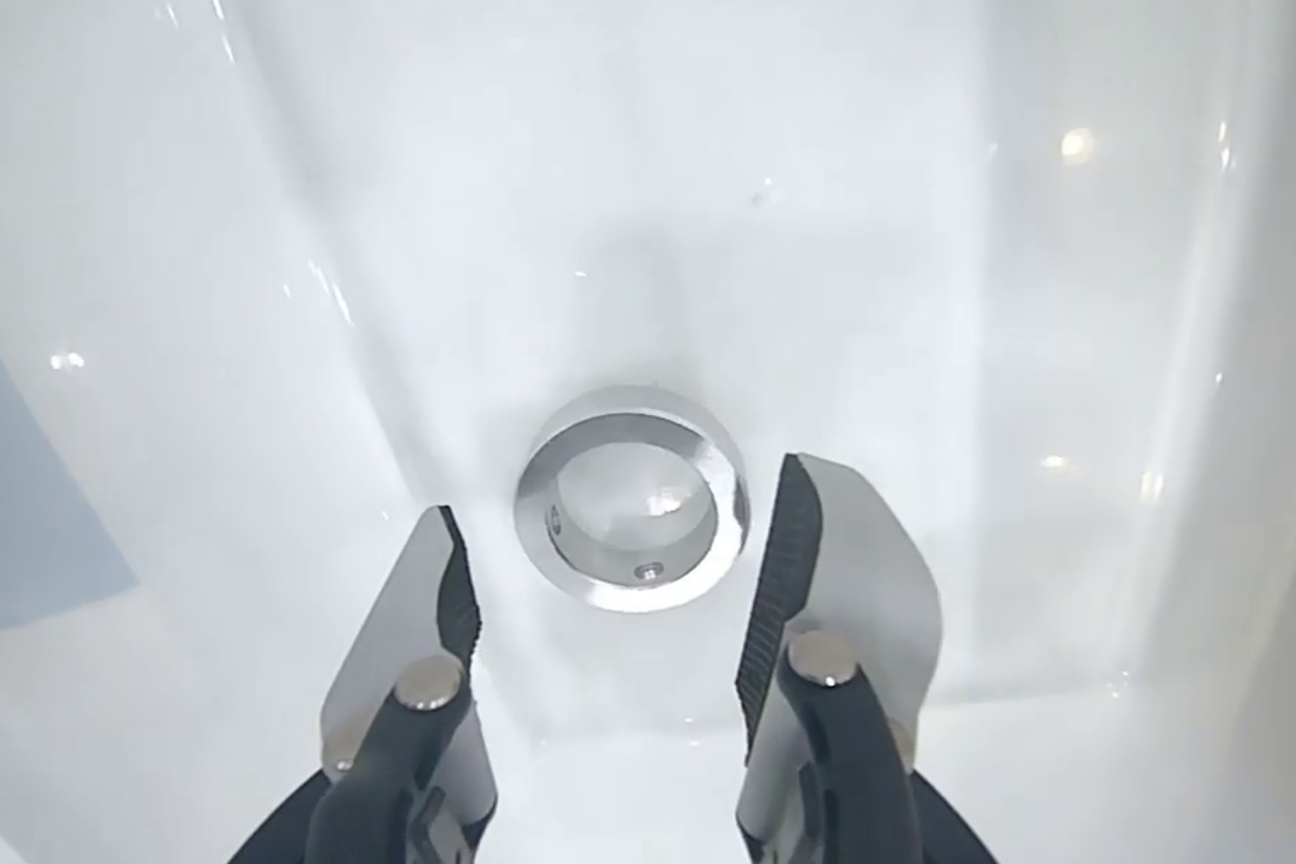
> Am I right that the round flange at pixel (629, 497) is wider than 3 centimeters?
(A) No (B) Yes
B
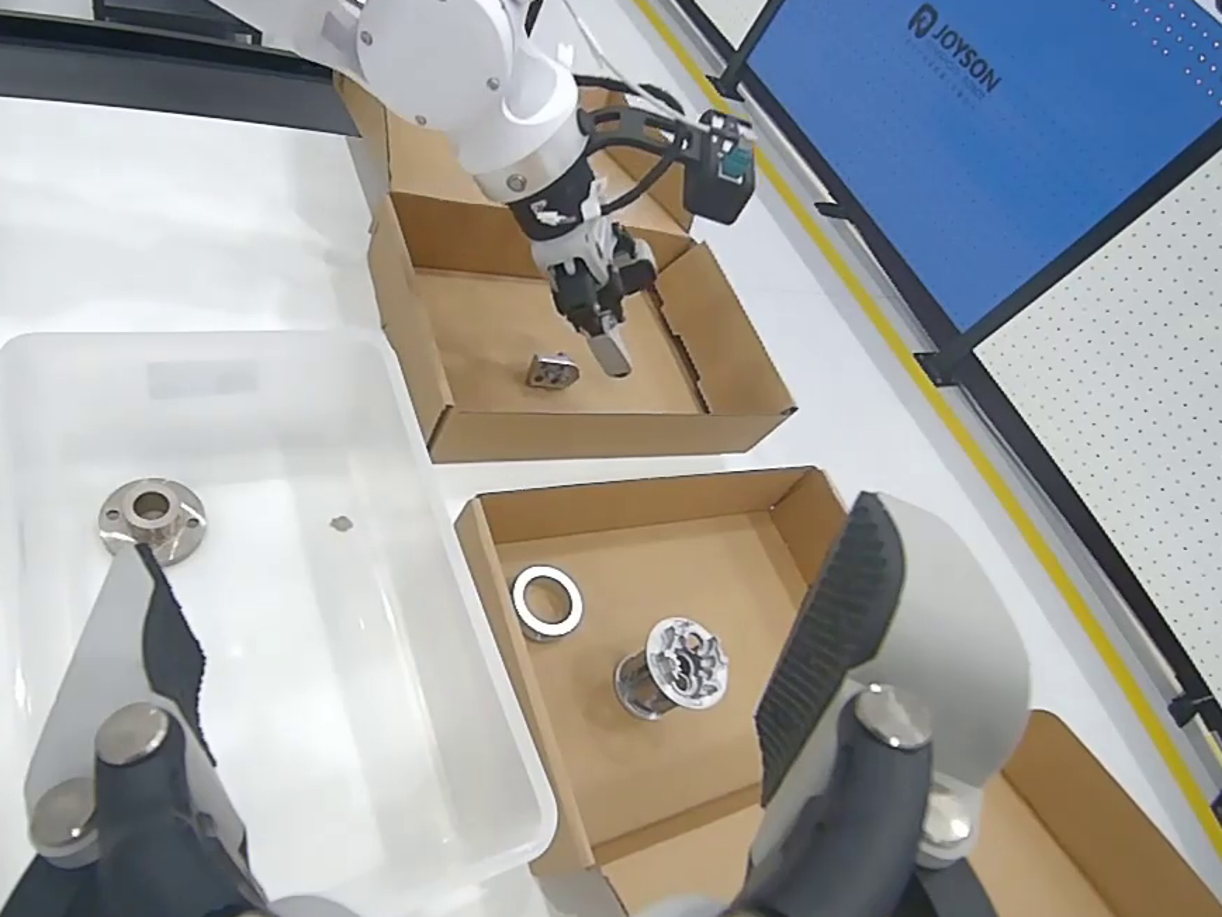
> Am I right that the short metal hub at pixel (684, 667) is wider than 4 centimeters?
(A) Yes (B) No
A
